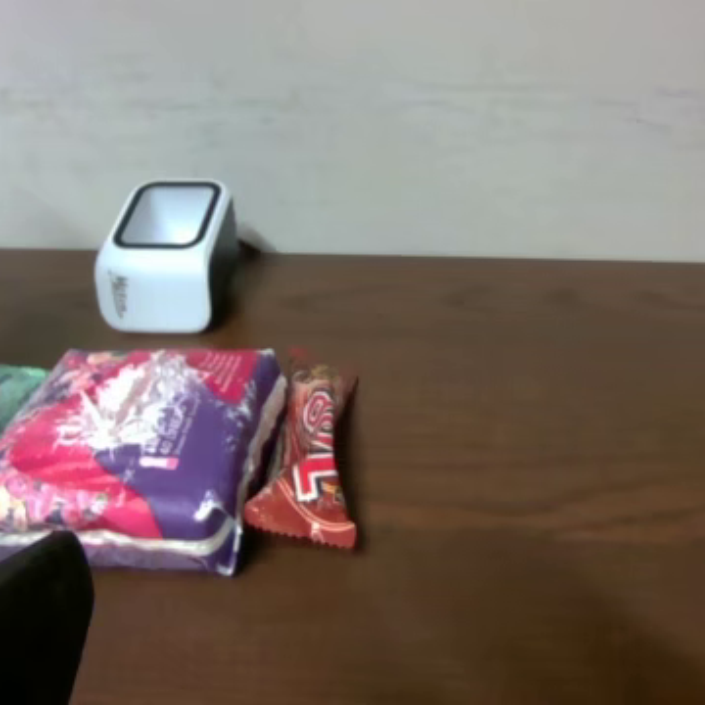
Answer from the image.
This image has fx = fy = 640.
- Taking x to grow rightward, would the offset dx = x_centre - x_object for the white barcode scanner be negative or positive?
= positive
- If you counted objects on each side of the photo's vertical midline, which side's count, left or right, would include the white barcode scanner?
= left
